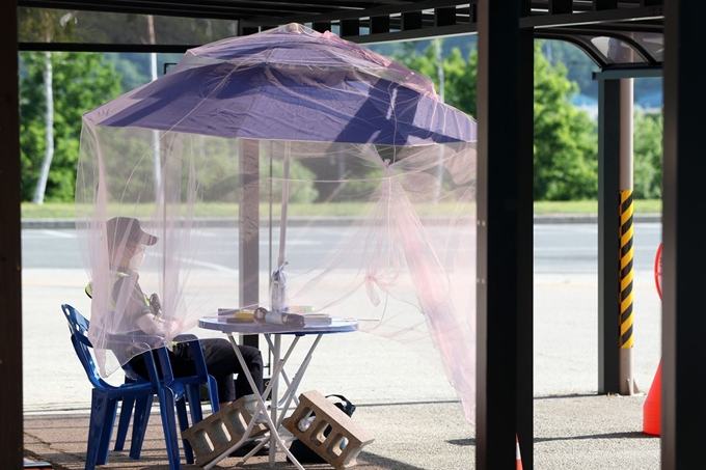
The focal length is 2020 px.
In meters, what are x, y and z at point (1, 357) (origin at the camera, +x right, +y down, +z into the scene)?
(-0.97, 0.34, 5.59)

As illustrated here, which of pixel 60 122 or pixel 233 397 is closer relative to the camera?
pixel 233 397

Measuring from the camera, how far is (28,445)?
1175 cm

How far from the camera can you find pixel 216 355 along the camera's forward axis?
11.5 m

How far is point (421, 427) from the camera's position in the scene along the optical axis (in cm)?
1300

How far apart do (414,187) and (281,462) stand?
1.74 metres

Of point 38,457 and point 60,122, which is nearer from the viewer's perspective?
point 38,457

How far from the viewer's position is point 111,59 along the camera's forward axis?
71716 mm

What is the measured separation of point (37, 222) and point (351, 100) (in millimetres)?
36052

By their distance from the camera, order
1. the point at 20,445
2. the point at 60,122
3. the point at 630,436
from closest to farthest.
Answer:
the point at 20,445 < the point at 630,436 < the point at 60,122

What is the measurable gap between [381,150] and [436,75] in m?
54.9

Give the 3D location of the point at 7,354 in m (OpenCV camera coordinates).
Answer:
(-0.96, 0.33, 5.61)

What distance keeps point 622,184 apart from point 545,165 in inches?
1794

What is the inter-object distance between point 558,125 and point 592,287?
32.2 meters

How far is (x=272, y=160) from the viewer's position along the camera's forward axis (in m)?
10.8

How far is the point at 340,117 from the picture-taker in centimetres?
1054

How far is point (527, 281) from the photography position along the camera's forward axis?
9.79 m

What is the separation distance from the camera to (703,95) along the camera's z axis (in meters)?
4.83

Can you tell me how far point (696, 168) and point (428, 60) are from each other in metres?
61.6

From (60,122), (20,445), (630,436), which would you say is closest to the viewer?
(20,445)

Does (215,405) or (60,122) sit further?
(60,122)

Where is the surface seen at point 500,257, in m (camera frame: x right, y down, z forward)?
(0.43, 0.07, 5.84)

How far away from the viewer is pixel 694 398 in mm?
4818
